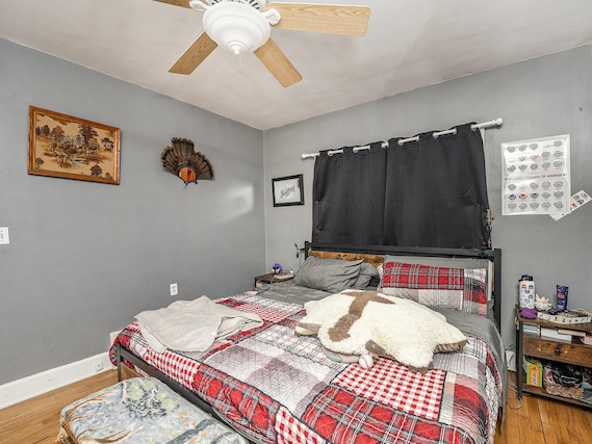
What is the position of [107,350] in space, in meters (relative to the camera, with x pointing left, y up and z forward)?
(1.66, -1.14, 2.52)

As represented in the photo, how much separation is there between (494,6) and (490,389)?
2.14m

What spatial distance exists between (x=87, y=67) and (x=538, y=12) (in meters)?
3.33

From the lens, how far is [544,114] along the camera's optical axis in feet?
7.18

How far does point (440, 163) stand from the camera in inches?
101

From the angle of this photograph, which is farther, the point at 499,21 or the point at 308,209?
the point at 308,209

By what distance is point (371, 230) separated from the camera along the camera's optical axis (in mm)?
2987

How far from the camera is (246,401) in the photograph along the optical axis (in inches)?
44.7

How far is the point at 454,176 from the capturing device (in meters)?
2.50

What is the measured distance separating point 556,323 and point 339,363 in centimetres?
169

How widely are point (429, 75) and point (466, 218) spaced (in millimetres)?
1324

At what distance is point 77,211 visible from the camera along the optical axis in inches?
93.0

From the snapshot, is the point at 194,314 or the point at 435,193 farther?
the point at 435,193

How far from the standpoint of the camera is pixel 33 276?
2146 mm

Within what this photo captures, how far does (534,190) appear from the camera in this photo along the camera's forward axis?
7.33 feet

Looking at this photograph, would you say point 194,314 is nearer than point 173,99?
Yes

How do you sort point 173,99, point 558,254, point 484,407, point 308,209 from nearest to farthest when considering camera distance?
point 484,407, point 558,254, point 173,99, point 308,209

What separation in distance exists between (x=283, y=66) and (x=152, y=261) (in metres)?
2.19

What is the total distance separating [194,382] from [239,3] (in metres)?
1.73

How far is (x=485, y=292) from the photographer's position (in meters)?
2.06

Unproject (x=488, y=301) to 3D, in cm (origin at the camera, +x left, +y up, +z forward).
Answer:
(-149, -61, 216)

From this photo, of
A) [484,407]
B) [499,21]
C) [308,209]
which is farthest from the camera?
[308,209]

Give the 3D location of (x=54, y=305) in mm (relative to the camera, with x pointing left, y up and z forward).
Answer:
(1882, -649, 2238)
